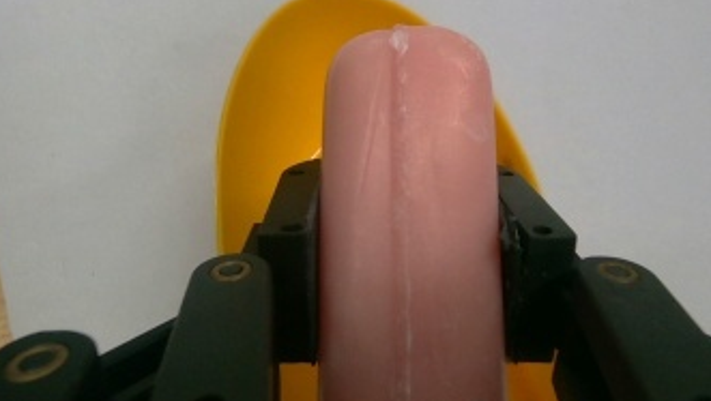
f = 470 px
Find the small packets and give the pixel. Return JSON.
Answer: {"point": null}
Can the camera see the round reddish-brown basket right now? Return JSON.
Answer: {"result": false}
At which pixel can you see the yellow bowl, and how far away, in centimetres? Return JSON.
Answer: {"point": [245, 157], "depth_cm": 11.5}
